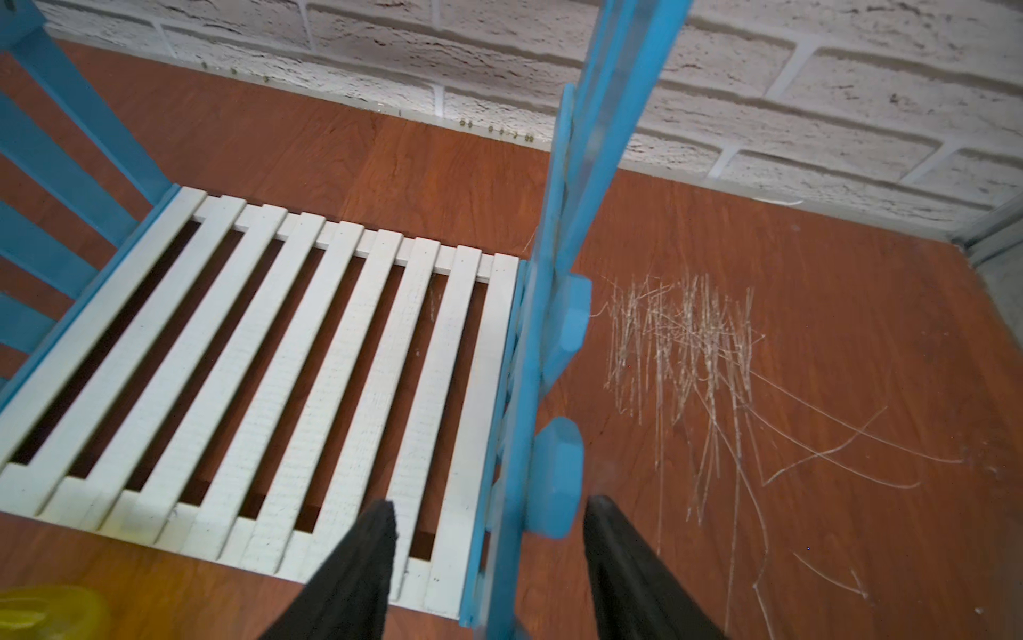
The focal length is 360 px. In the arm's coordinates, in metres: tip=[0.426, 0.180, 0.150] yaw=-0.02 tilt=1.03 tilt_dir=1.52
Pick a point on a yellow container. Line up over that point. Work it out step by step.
Yellow container: at (69, 618)
Going straight down, the gripper lands at: (495, 519)
Gap right in the picture ≈ -0.188 m
Gap up in the picture ≈ -0.033 m
Picture right, in the arm's axes = (cos(yaw), sin(yaw)) = (cos(-0.02), sin(-0.02)) = (1.000, -0.020)
Picture up, in the arm's axes = (-sin(yaw), cos(yaw)) = (0.020, 1.000)
Move = gap right * picture right + gap up * picture up = -0.188 * (1.000, -0.020) + (-0.033) * (0.020, 1.000) = (-0.189, -0.029) m
Goal = tip + move = (0.426, 0.180) + (-0.189, -0.029) = (0.237, 0.151) m
Length of the move = sqrt((-0.189)^2 + (-0.029)^2) = 0.191 m
Lined up before moving (within 0.02 m)? 0.191 >= 0.02, so no
